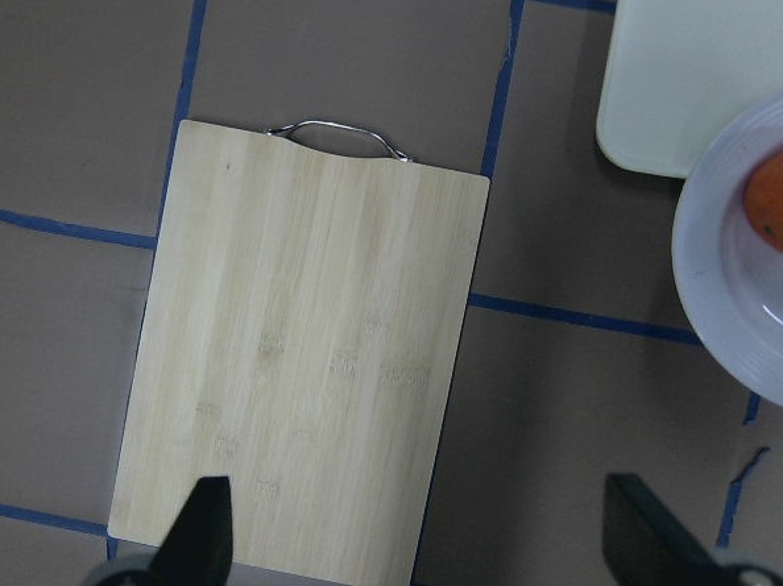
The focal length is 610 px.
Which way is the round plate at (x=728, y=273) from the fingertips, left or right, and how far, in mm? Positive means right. 249
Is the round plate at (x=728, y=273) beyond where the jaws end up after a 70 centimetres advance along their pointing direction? no
